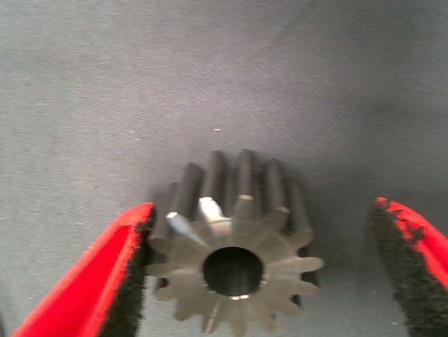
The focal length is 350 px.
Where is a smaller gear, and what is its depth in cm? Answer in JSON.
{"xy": [234, 268], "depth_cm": 8.9}
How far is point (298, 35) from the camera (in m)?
0.089
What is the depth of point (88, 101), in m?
0.095
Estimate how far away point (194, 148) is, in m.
0.098
